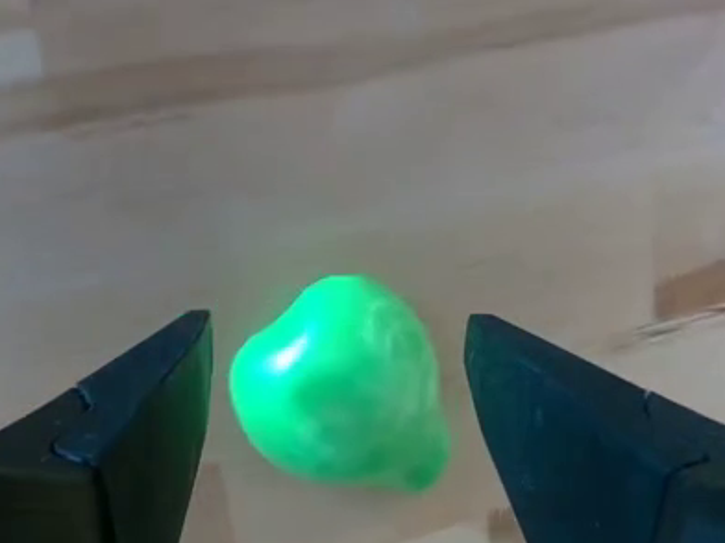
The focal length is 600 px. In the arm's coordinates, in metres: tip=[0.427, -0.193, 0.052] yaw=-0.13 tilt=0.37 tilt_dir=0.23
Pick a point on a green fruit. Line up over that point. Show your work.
Green fruit: at (333, 377)
Spot straight below the gripper: (292, 304)
Error right in the image ≈ 0.005 m
Error up in the image ≈ -0.013 m
Image right, in the arm's axes = (cos(yaw), sin(yaw)) = (cos(-0.13), sin(-0.13)) = (0.992, -0.130)
Image up, in the arm's axes = (-sin(yaw), cos(yaw)) = (0.130, 0.992)
Move = error right · image right + error up · image up = 0.005 · (0.992, -0.130) + (-0.013) · (0.130, 0.992) = (0.003, -0.014) m
Goal = tip + move = (0.427, -0.193) + (0.003, -0.014) = (0.430, -0.207) m
Distance to move = √(0.003² + (-0.014)²) = 0.014 m
Lined up before the move (within 0.02 m)? 0.014 < 0.02, so yes
